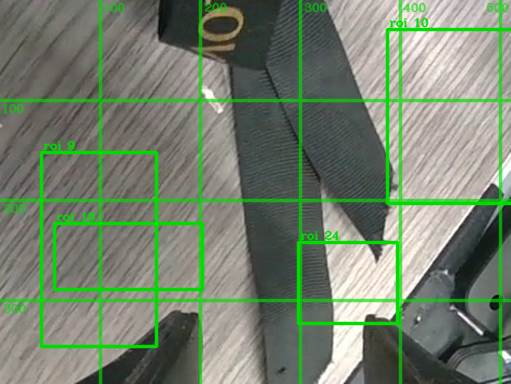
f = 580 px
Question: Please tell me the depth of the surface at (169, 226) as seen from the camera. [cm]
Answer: 16.6

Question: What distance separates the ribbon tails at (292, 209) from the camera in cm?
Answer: 17.8

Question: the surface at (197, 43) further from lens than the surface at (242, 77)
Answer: No.

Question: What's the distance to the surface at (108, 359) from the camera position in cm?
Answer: 16.6

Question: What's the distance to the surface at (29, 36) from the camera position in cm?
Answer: 14.7

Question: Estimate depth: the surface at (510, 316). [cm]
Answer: 20.9

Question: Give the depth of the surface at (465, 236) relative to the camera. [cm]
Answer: 20.3

